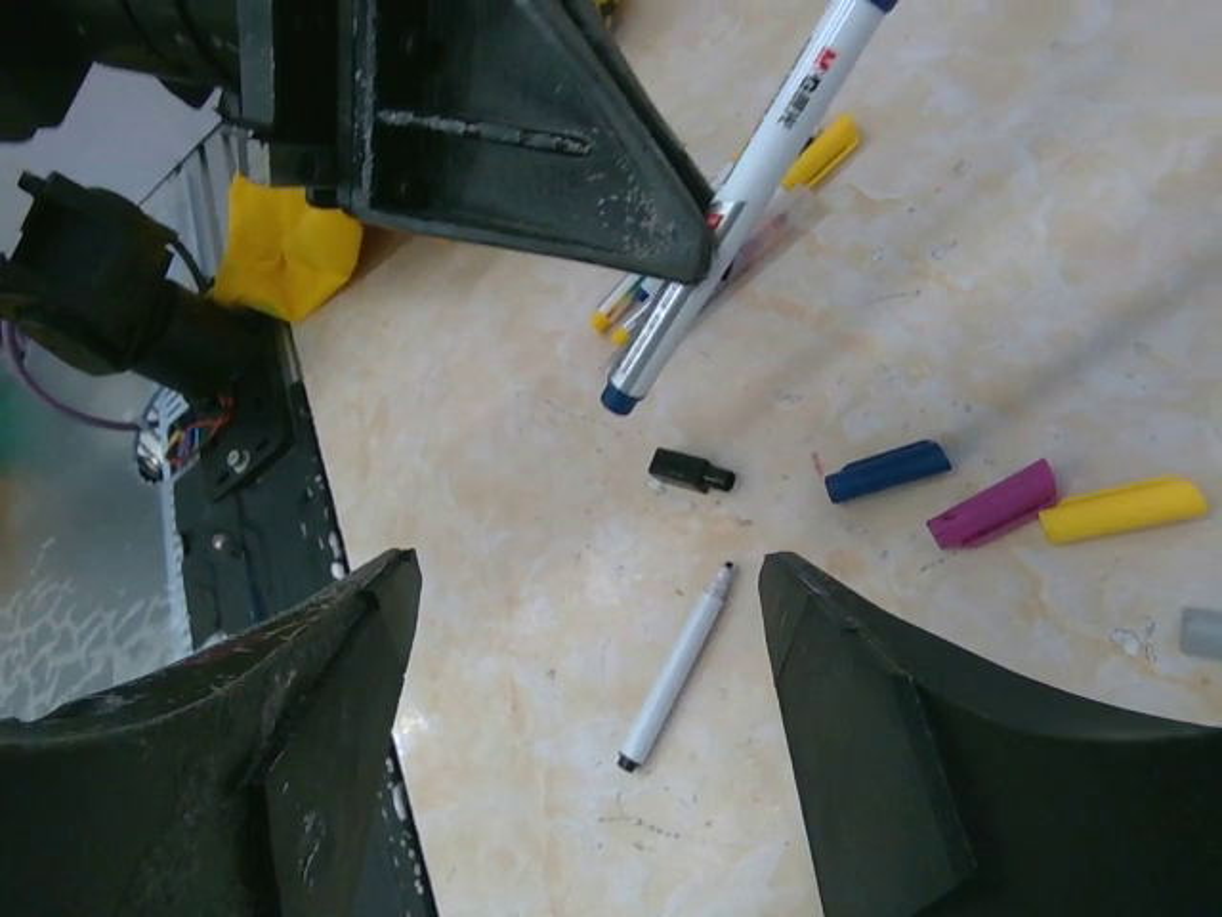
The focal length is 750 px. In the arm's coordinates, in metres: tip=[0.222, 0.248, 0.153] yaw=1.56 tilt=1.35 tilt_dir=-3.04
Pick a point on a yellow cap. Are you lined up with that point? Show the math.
Yellow cap: pixel (1156, 501)
Where the gripper would land if lowered vertically: (783, 678)
Gap right in the image ≈ 0.120 m
Gap up in the image ≈ 0.038 m
Image right, in the arm's axes = (cos(yaw), sin(yaw)) = (cos(1.56), sin(1.56)) = (0.011, 1.000)
Image up, in the arm's axes = (-sin(yaw), cos(yaw)) = (-1.000, 0.011)
Move = gap right × image right + gap up × image up = 0.120 × (0.011, 1.000) + 0.038 × (-1.000, 0.011) = (-0.037, 0.120) m
Goal = tip + move = (0.222, 0.248) + (-0.037, 0.120) = (0.185, 0.368) m
Length of the move = √((-0.037)² + 0.120²) = 0.126 m
Lined up (within 0.02 m)? 0.126 ≥ 0.02, so no
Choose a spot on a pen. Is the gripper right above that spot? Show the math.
Pen: pixel (652, 717)
Where the gripper would land if lowered vertically: (783, 678)
Gap right in the image ≈ -0.049 m
Gap up in the image ≈ -0.011 m
Image right, in the arm's axes = (cos(yaw), sin(yaw)) = (cos(1.56), sin(1.56)) = (0.011, 1.000)
Image up, in the arm's axes = (-sin(yaw), cos(yaw)) = (-1.000, 0.011)
Move = gap right × image right + gap up × image up = -0.049 × (0.011, 1.000) + (-0.011) × (-1.000, 0.011) = (0.010, -0.049) m
Goal = tip + move = (0.222, 0.248) + (0.010, -0.049) = (0.232, 0.199) m
Length of the move = √(0.010² + (-0.049)²) = 0.050 m
Lined up (within 0.02 m)? 0.050 ≥ 0.02, so no
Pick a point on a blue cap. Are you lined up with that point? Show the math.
Blue cap: pixel (909, 463)
Where the gripper would land if lowered vertically: (783, 678)
Gap right in the image ≈ 0.055 m
Gap up in the image ≈ 0.066 m
Image right, in the arm's axes = (cos(yaw), sin(yaw)) = (cos(1.56), sin(1.56)) = (0.011, 1.000)
Image up, in the arm's axes = (-sin(yaw), cos(yaw)) = (-1.000, 0.011)
Move = gap right × image right + gap up × image up = 0.055 × (0.011, 1.000) + 0.066 × (-1.000, 0.011) = (-0.065, 0.056) m
Goal = tip + move = (0.222, 0.248) + (-0.065, 0.056) = (0.157, 0.304) m
Length of the move = √((-0.065)² + 0.056²) = 0.086 m
Lined up (within 0.02 m)? 0.086 ≥ 0.02, so no
